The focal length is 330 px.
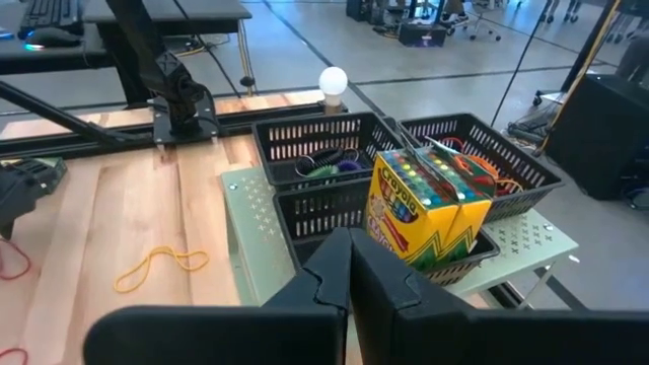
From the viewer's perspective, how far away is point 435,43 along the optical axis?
4216mm

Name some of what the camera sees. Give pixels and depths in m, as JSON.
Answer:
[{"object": "tray", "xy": [327, 210], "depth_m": 0.304}]

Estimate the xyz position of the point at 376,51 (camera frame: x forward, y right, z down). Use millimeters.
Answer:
(3860, 652, -1577)

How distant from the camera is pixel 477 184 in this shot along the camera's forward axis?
232 mm

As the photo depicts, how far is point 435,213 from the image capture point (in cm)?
21.3

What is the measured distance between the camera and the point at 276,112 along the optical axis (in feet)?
2.573

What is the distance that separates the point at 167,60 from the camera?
586 millimetres

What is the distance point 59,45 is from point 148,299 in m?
0.871

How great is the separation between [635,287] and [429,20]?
12.579 ft

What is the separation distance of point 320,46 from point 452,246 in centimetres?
402.5

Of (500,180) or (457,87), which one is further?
(457,87)

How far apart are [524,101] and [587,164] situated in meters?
1.257

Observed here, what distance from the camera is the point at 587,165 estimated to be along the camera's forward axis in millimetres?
2015

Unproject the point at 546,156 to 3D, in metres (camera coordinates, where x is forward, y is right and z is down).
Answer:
(2.295, 1.586, -0.199)

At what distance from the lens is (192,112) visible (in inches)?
26.38

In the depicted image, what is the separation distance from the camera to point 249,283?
0.277 m

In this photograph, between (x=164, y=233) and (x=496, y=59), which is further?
(x=496, y=59)

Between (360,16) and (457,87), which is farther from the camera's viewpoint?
(360,16)
